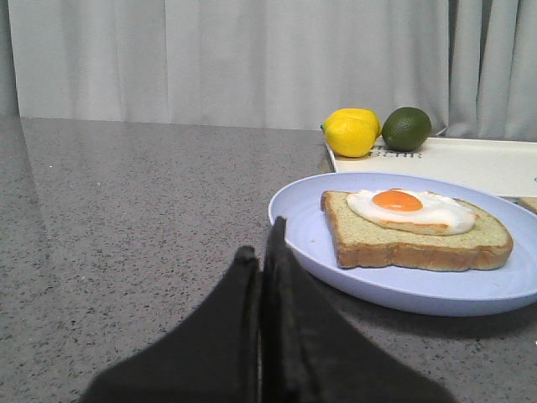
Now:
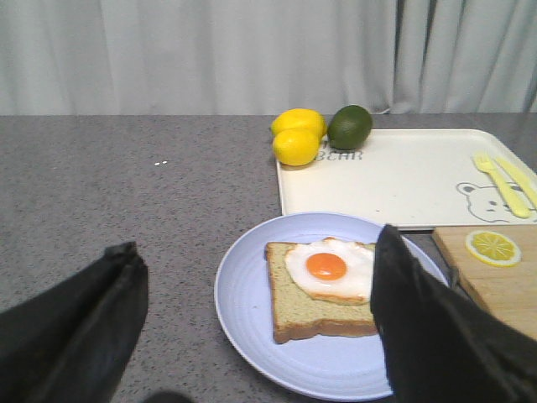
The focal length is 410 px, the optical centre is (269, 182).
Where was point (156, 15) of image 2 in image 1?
[217, 26]
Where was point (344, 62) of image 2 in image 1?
[397, 78]
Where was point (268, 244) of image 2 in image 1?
[326, 192]
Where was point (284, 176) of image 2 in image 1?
[337, 162]
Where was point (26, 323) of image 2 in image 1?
on the gripper
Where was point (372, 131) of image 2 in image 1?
[430, 139]
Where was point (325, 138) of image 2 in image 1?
[379, 140]
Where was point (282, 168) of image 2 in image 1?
[335, 157]
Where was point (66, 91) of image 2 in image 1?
[124, 97]
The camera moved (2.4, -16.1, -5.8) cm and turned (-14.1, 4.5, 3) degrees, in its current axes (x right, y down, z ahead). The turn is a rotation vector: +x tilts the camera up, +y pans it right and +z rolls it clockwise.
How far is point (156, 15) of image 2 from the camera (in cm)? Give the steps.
Same point in image 1: (217, 26)
Lens distortion: small
With the camera's turn undone = (217, 26) rotated by (14.1, -4.5, -3) degrees = (162, -103)
Disparity in y = -103 - 15 = -118 px
Pixels from centre = -103 - 182 = -285 px
Depth = (focal length × move down - pixels from centre × move ahead) / disparity = (410 × (-16.1) - (-285) × (-5.8)) / (-118) = (-6601 - 1653) / (-118) = -8254 / (-118) = 69.9 cm
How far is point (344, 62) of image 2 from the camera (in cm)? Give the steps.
Same point in image 1: (397, 78)
Lens distortion: small
With the camera's turn undone = (397, 78) rotated by (14.1, -4.5, -3) degrees = (365, -42)
Disparity in y = -42 - 62 = -104 px
Pixels from centre = -42 - 182 = -224 px
Depth = (focal length × move down - pixels from centre × move ahead) / disparity = (410 × (-16.1) - (-224) × (-5.8)) / (-104) = (-6601 - 1299.2) / (-104) = -7900.2 / (-104) = 76.0 cm
